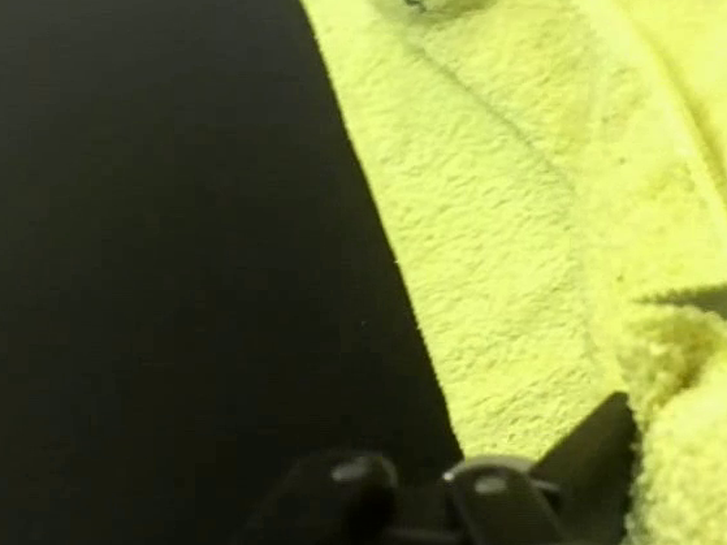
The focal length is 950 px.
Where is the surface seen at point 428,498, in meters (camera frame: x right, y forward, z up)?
(0.008, 0.121, -0.029)

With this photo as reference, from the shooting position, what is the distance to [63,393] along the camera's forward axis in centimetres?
44.7

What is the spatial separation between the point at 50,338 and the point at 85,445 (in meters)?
0.06

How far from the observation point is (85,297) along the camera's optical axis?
0.44 m

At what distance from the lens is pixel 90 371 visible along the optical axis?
436 mm

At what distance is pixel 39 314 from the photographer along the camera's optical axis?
46.3 centimetres

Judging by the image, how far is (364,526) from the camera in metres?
0.12

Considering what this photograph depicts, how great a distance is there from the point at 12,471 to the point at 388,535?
39.8 centimetres

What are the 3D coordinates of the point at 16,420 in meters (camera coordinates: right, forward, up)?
(-0.163, 0.470, -0.071)

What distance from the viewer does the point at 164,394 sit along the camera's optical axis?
0.41 meters

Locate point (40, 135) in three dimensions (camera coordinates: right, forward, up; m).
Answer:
(-0.152, 0.477, 0.065)

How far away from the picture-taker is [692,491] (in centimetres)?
13.8

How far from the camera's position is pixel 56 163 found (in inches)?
18.40

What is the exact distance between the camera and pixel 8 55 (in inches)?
19.76
